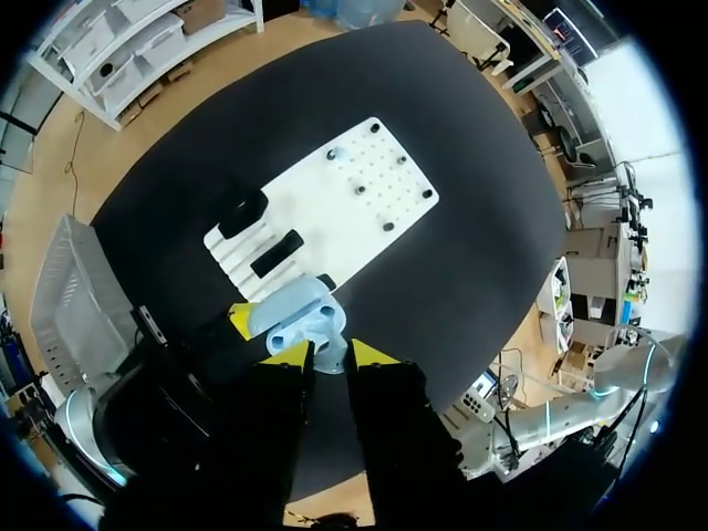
[request] How far into the scene is the case at (297, 314), counting from the camera?
[reply] 11.9 centimetres.
[request] From this vantage point, how far off is the spot at pixel (422, 248)?
[reply] 32.0 centimetres.
[request] Tell me the distance from the camera to the spot at pixel (147, 200).
[reply] 25.0 centimetres.
[request] Say the depth of the spot at pixel (227, 219).
[reply] 24.5 centimetres.
[request] From where this photo was taken, how far away is the spot at pixel (201, 311)?
[reply] 26.8 centimetres.
